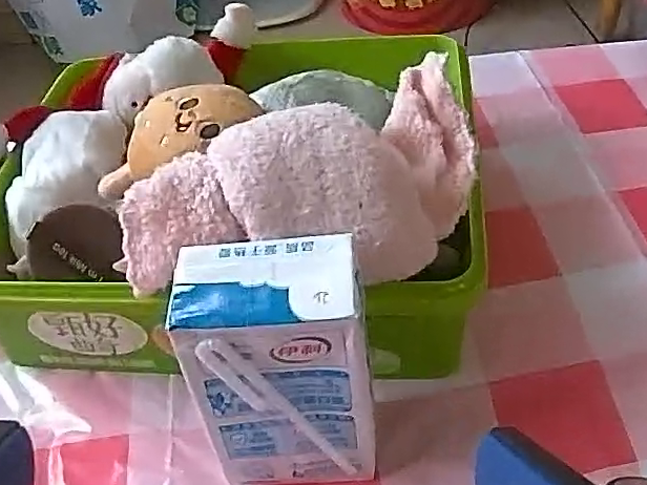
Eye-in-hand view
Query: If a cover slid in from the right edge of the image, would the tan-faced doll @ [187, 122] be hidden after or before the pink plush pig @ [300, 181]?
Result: after
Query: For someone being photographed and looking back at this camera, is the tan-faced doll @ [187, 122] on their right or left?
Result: right
